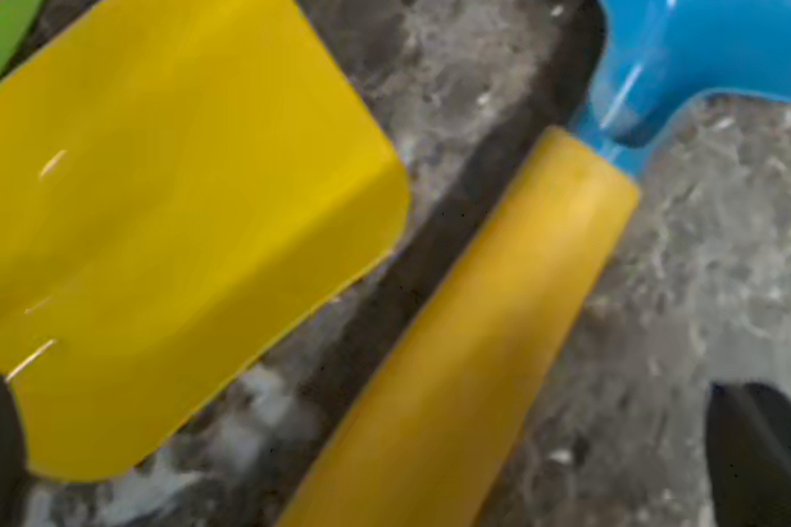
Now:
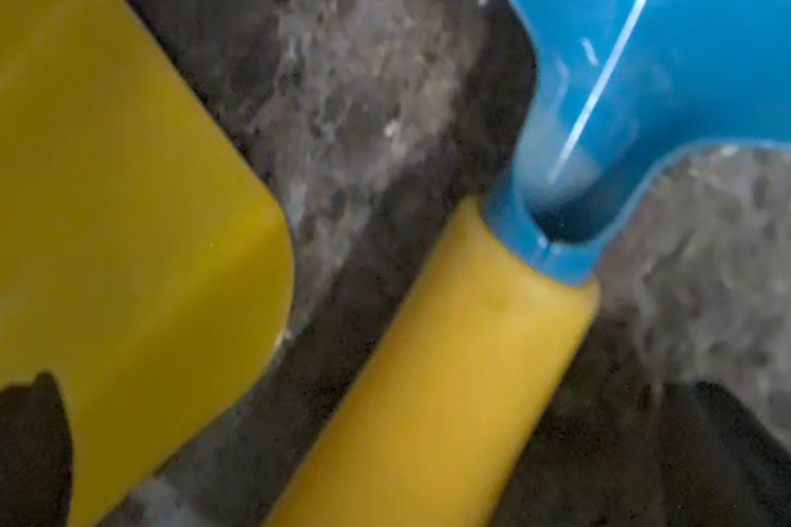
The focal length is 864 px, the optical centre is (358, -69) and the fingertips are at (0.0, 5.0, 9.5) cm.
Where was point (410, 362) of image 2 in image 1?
[511, 225]
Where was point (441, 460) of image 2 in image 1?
[533, 294]
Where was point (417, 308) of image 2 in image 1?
[518, 187]
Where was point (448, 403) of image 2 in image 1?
[539, 252]
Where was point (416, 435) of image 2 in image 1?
[514, 277]
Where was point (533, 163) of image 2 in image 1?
[604, 94]
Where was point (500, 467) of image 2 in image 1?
[573, 301]
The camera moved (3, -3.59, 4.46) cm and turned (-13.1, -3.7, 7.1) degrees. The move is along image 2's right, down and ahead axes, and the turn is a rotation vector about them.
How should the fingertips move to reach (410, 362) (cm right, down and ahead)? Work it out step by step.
In image 1: (511, 225)
Lens distortion: small
With the camera's turn undone = (511, 225) rotated by (13.1, 3.7, -7.1) degrees = (583, -3)
Parallax in y = -3 - 362 = -365 px
Pixels from centre = -3 - (-69) = 66 px
Depth = (focal length * move down - pixels from centre * move ahead) / parallax = (864 * (-3.59) - 66 * 4.46) / (-365) = (-3101.76 - 294.36) / (-365) = -3396.12 / (-365) = 9.3 cm
Right of the camera ≈ 0.6 cm
Down from the camera ≈ 4.3 cm
From the fingertips = (right, down, depth) - fingertips = (0.6, 4.3, 9.3) - (0.0, 5.0, 9.5) = (0.6, -0.7, -0.2) cm
Between the fingers? yes
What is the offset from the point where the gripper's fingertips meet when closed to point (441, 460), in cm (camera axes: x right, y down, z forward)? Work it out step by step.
In image 1: (533, 294)
Lens distortion: small
With the camera's turn undone = (533, 294) rotated by (13.1, 3.7, -7.1) degrees = (609, 57)
Parallax in y = 57 - 460 = -403 px
Pixels from centre = 57 - (-69) = 126 px
Depth = (focal length * move down - pixels from centre * move ahead) / parallax = (864 * (-3.59) - 126 * 4.46) / (-403) = (-3101.76 - 561.96) / (-403) = -3663.72 / (-403) = 9.1 cm
Right of the camera ≈ 0.9 cm
Down from the camera ≈ 5.2 cm
From the fingertips = (right, down, depth) - fingertips = (0.9, 5.2, 9.1) - (0.0, 5.0, 9.5) = (0.9, 0.2, -0.4) cm
Between the fingers? yes
